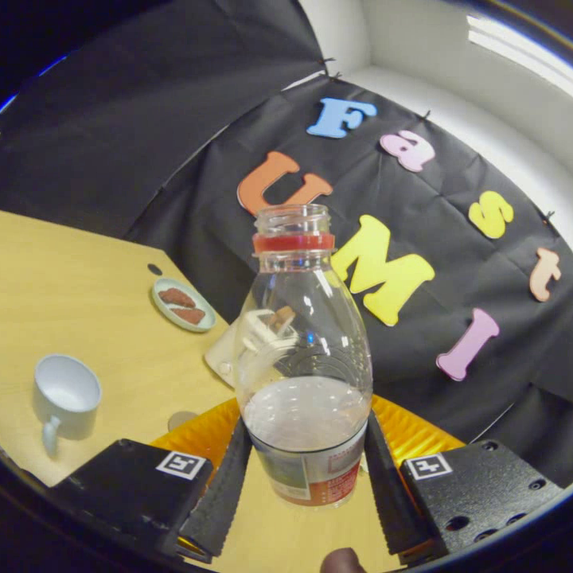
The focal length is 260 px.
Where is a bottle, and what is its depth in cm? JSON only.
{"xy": [302, 355], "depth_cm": 9.2}
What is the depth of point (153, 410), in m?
0.310
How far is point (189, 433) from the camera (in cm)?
9.3
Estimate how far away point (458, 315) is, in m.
0.823
